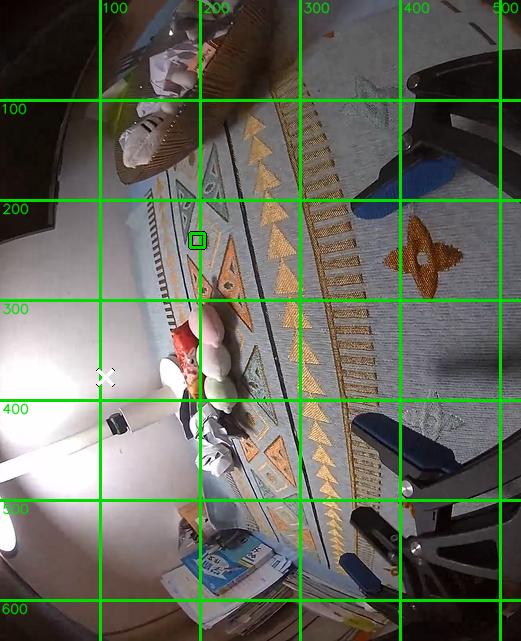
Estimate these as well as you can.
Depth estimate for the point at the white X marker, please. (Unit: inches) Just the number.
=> 13.3
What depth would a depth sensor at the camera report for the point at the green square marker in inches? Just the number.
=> 9.4
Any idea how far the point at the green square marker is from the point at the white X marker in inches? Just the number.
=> 12.1
